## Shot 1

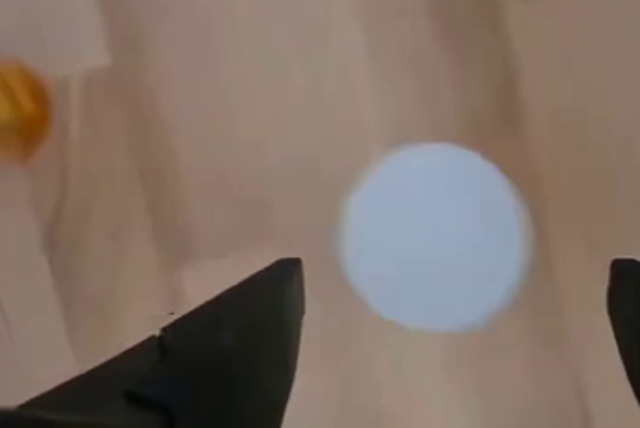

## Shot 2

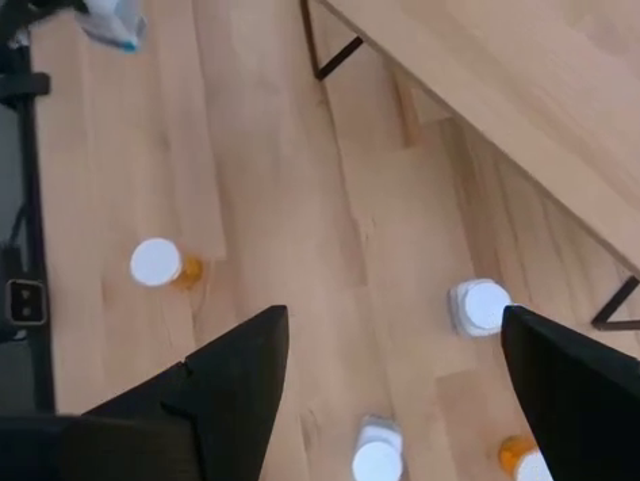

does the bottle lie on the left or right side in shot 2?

left

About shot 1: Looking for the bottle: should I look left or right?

right

